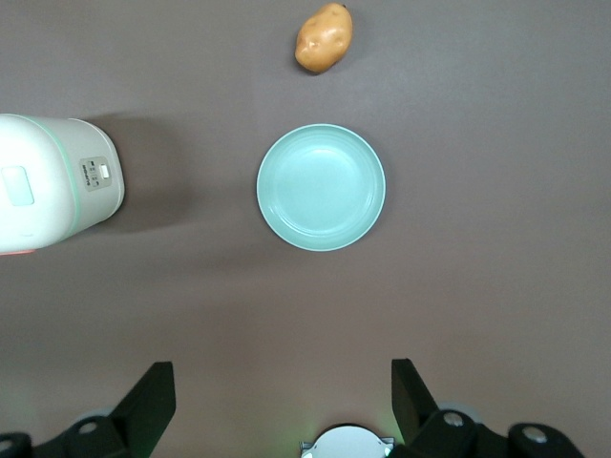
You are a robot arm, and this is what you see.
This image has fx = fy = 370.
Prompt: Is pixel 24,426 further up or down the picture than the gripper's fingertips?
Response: Down

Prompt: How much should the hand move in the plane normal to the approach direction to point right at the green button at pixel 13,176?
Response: Left 32.5 centimeters; up 8.0 centimeters

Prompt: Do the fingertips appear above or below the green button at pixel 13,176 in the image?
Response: Below

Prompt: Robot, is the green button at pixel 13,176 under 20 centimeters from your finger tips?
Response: No

